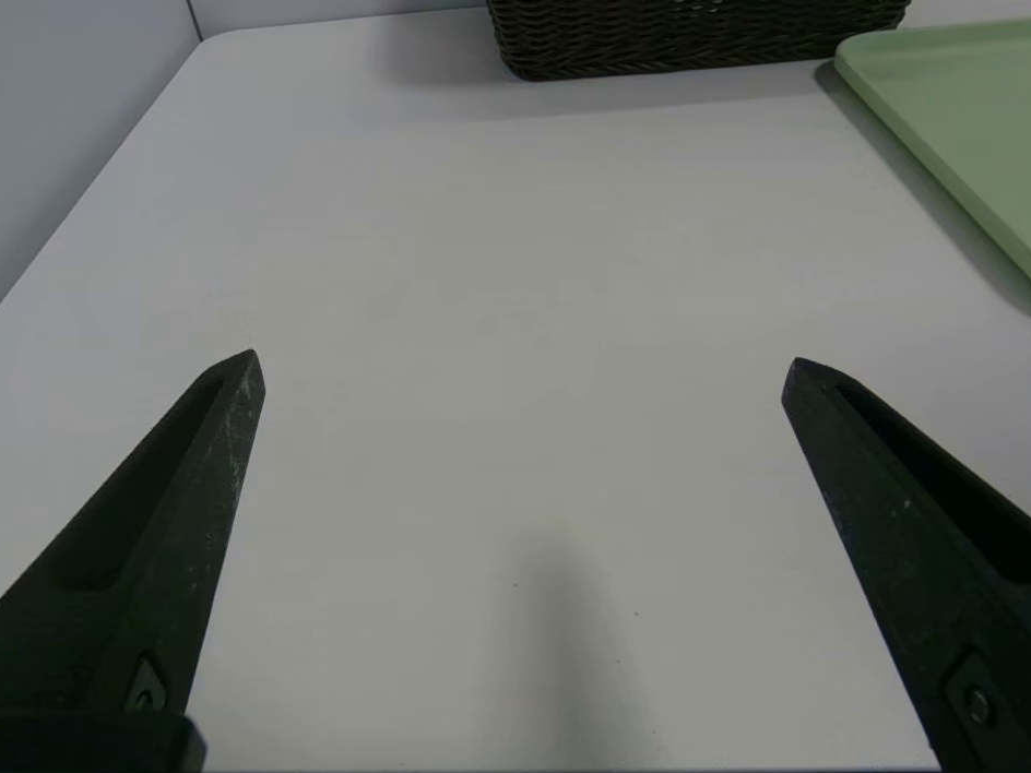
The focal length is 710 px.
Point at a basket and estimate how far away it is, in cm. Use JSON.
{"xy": [567, 39], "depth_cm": 41.1}
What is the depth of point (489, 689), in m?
0.174
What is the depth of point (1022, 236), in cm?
26.4
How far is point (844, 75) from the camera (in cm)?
39.3
